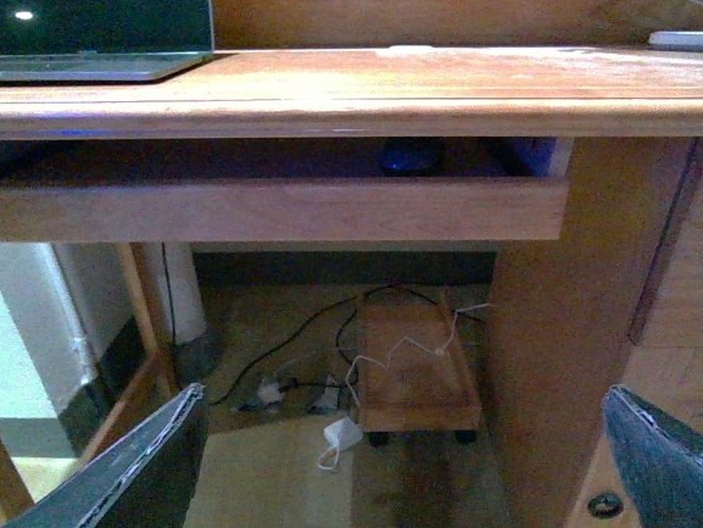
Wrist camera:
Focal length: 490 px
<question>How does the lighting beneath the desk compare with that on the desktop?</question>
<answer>Considerably dimmer beneath the desk.</answer>
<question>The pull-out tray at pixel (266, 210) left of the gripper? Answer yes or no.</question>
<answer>yes</answer>
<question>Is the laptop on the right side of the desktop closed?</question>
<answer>No, the laptop is on the left side of the desktop and it is open.</answer>
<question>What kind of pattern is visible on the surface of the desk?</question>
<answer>The desk surface displays a wood grain pattern.</answer>
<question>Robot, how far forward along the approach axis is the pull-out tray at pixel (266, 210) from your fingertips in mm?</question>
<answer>281 millimeters in the pointing direction.</answer>
